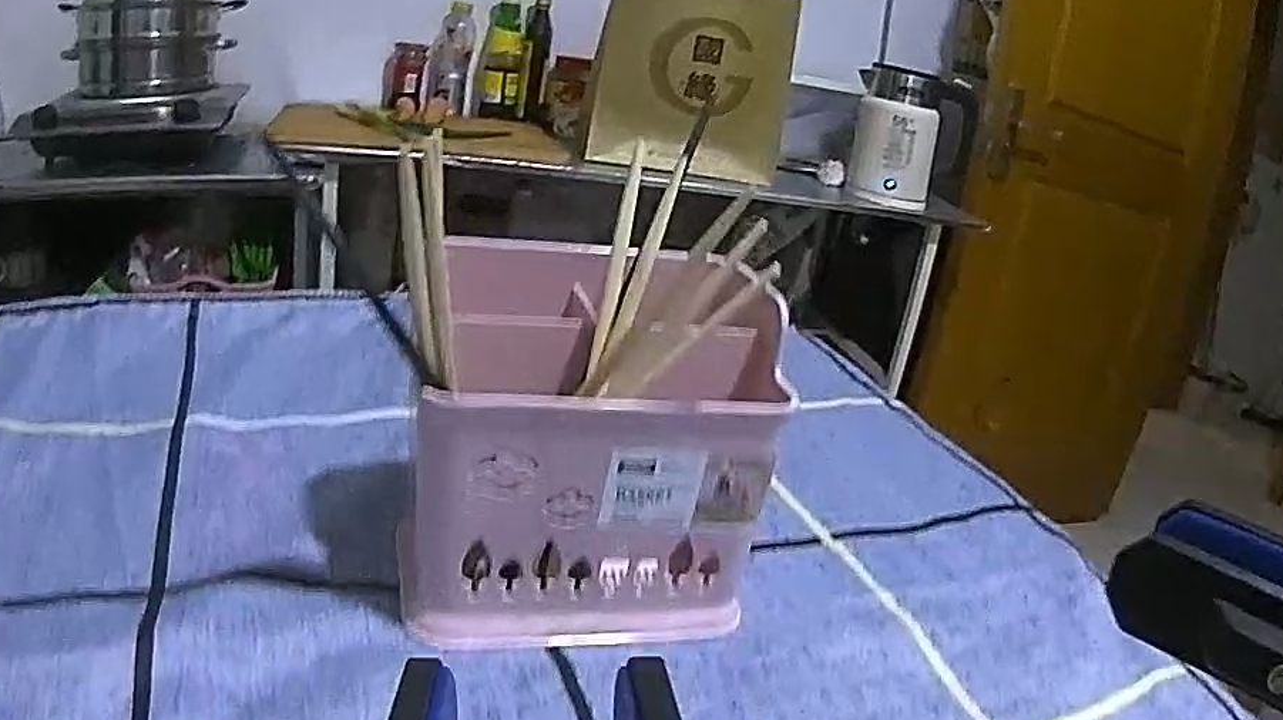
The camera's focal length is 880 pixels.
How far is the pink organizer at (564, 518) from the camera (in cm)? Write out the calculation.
Actual size: about 14.1 cm
Edge pixels: (415, 434), (772, 477)
Size in the image = sqrt((772 - 415)^2 + (477 - 434)^2) = 360 px
Distance from the camera = focal length * actual size / size in the image = 880 * 14.1 / 360 = 34.5 cm
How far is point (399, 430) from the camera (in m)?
0.493
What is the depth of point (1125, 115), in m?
1.413
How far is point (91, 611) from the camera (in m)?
0.325
